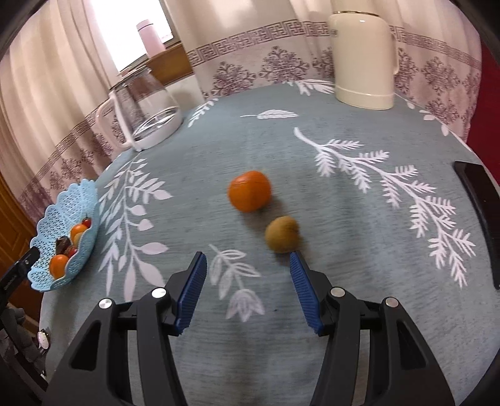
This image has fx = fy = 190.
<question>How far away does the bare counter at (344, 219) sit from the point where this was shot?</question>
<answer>roughly 14.6 centimetres</answer>
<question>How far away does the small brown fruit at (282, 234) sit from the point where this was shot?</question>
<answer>roughly 13.4 centimetres</answer>
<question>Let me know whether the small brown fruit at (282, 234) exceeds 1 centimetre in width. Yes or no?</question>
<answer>yes</answer>
